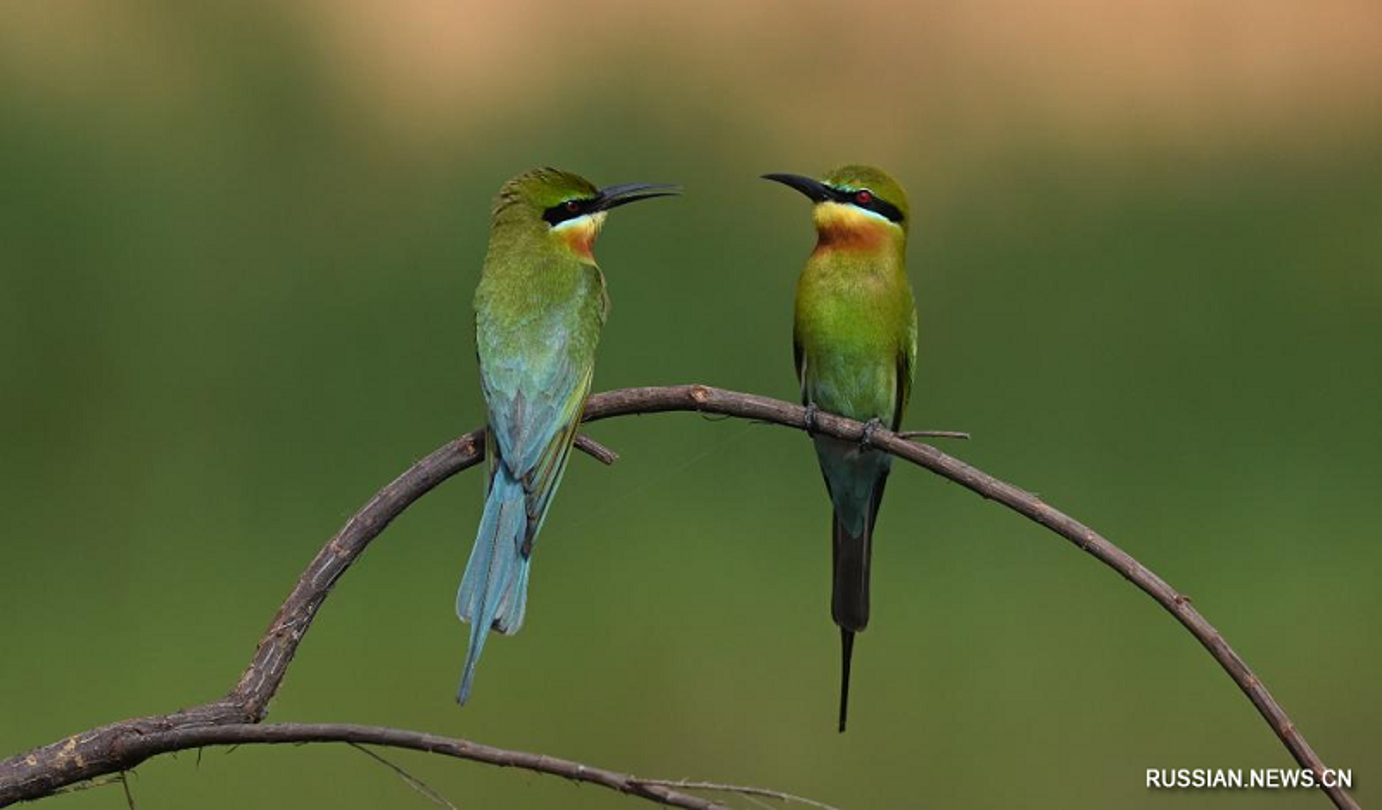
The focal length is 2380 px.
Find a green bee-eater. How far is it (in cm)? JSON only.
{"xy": [852, 363], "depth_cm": 111.0}
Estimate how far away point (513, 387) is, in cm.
93.5
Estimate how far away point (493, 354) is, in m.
0.96
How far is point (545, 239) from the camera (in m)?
1.01
